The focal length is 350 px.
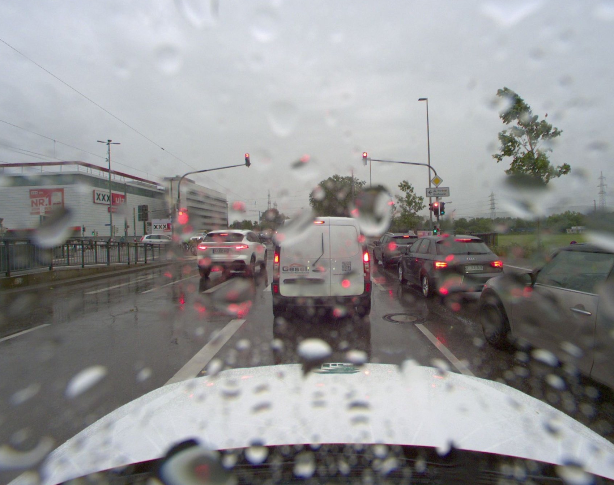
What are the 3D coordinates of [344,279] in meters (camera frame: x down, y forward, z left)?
(0.61, 5.89, -0.66)

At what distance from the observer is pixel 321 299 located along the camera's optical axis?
19.1ft

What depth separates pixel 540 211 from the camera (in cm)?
1579

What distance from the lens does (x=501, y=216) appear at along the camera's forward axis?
21124 mm

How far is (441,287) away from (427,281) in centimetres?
47

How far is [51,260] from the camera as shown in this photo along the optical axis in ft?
37.0

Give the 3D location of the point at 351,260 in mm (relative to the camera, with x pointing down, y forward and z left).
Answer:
(300, 5887, -772)

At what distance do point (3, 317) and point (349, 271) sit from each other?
928 cm

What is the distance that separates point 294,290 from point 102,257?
35.5 ft

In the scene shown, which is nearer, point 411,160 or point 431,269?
point 431,269

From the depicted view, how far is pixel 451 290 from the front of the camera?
7.11 m

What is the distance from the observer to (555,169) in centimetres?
1497

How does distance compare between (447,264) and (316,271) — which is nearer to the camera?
(316,271)

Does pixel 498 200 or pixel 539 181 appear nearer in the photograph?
pixel 539 181

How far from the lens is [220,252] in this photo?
11.6 metres

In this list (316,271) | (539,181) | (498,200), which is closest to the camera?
(316,271)

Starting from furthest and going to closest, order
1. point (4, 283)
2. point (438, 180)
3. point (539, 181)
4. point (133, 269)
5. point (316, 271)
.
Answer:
point (438, 180), point (539, 181), point (133, 269), point (4, 283), point (316, 271)

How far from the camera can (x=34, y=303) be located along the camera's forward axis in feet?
34.5

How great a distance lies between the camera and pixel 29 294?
9441 mm

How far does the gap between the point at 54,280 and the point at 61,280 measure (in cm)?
18

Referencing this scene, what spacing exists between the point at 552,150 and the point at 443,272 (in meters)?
14.0

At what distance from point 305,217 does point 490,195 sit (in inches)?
764

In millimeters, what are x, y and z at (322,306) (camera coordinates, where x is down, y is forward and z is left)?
(1043, 5795, -274)
